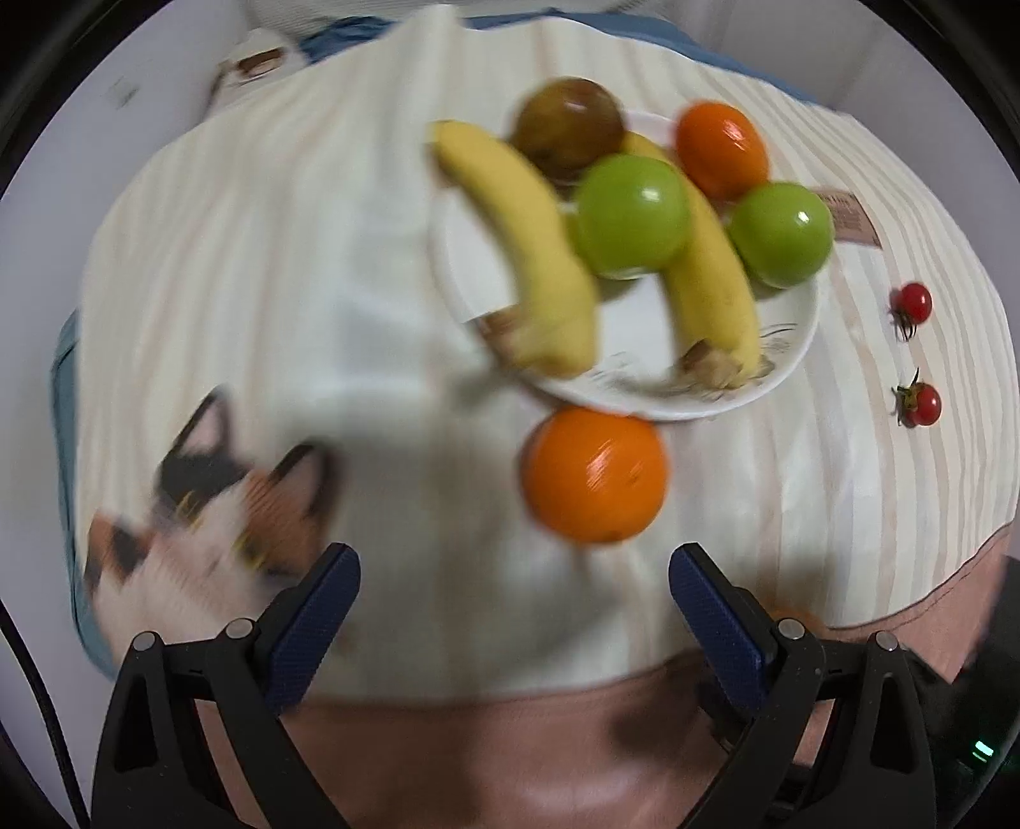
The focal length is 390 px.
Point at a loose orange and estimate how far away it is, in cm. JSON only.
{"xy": [596, 475], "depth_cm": 14.1}
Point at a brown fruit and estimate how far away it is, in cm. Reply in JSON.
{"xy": [567, 127], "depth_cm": 14.1}
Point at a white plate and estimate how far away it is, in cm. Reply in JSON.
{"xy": [790, 357], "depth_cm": 15.2}
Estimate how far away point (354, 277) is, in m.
0.16
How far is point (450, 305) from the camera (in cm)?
16.5
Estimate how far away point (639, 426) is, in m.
0.14
